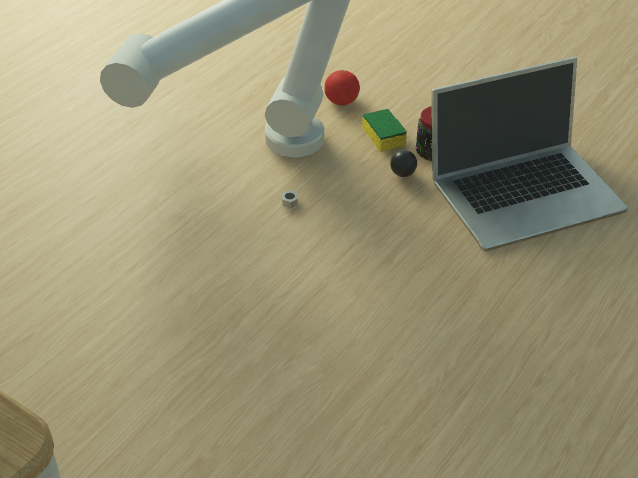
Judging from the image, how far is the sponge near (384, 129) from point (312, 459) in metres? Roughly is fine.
0.8 m
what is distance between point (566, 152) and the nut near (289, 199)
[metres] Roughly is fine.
0.6 m
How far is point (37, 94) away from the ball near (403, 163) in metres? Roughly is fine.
0.9 m
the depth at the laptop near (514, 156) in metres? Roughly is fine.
2.1 m
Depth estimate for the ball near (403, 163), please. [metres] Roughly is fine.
2.1 m
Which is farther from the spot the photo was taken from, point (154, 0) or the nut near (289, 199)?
Point (154, 0)
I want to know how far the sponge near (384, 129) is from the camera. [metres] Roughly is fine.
2.2 m
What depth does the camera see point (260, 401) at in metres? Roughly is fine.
1.7 m
